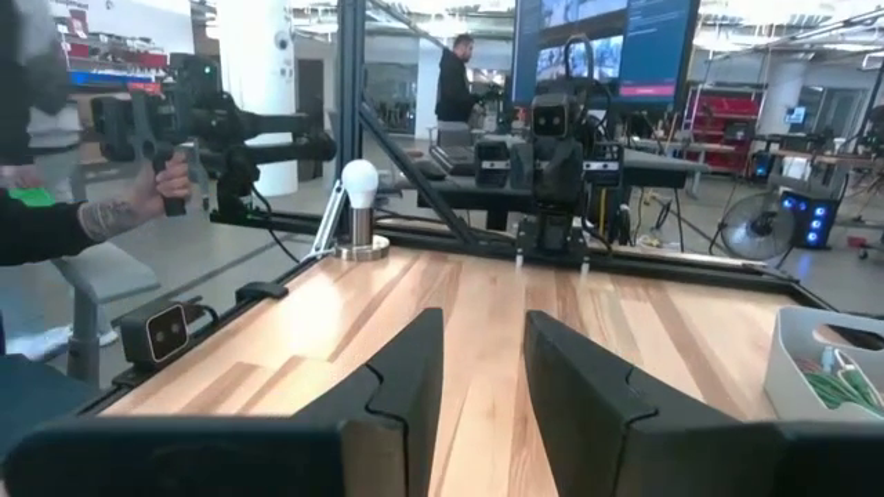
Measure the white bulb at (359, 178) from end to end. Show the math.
True size ≈ 7.8 cm
Edges: (359, 159), (359, 207)
Size in pixels = 207 - 159 = 48 px
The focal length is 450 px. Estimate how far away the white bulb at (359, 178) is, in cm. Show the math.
Depth = focal length * true size / size in pixels = 450 * 7.8 / 48 = 73.1 cm
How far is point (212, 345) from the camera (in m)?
0.46
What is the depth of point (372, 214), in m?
0.76
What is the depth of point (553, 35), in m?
1.25
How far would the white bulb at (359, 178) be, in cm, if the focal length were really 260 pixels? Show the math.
Depth = focal length * true size / size in pixels = 260 * 7.8 / 48 = 42.2 cm
